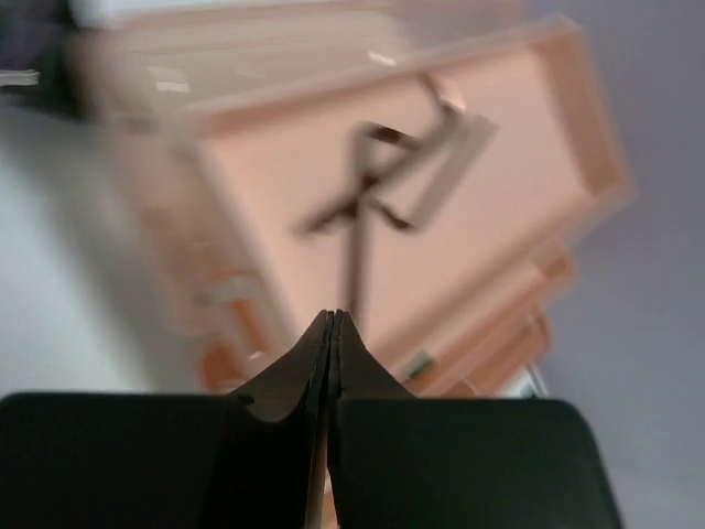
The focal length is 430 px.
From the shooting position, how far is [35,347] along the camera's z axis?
0.363 meters

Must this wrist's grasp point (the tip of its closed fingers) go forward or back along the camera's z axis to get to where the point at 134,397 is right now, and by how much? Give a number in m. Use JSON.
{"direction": "back", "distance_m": 0.115}

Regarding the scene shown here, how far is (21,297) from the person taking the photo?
36.0 centimetres

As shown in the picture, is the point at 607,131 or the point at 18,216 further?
the point at 607,131

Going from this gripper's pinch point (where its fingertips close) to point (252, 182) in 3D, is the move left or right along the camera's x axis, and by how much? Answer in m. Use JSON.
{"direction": "left", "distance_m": 0.057}

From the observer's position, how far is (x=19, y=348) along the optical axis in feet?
1.170

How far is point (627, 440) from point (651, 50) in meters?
0.557

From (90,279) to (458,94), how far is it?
36.9 centimetres

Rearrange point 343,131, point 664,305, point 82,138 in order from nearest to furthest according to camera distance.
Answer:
1. point 343,131
2. point 82,138
3. point 664,305

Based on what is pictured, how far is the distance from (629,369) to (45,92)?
736 mm

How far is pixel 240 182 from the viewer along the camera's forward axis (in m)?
0.266

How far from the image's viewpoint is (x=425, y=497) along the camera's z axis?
0.030 metres

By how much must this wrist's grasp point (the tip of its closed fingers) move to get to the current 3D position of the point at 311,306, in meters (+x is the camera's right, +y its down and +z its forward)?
(-0.022, 0.008, 0.143)

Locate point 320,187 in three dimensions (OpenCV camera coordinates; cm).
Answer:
(-2.3, -5.7, 29.7)

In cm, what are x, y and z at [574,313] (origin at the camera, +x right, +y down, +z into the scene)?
(33.2, 6.4, 64.3)

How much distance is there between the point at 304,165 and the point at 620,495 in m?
0.712

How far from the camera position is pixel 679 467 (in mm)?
621

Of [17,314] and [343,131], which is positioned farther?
[17,314]

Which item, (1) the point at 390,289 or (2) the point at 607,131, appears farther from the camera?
(2) the point at 607,131

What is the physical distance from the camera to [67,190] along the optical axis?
15.12 inches

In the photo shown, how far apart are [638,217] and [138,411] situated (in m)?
0.607

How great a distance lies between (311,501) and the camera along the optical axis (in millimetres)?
75

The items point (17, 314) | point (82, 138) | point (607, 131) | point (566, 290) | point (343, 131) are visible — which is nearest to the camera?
point (343, 131)

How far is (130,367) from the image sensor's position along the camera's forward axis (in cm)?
40.1

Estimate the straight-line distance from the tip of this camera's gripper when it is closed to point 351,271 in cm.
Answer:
16.1

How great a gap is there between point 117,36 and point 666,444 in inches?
32.08

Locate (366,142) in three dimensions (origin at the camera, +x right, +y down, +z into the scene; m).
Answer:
(0.010, -0.095, 0.320)
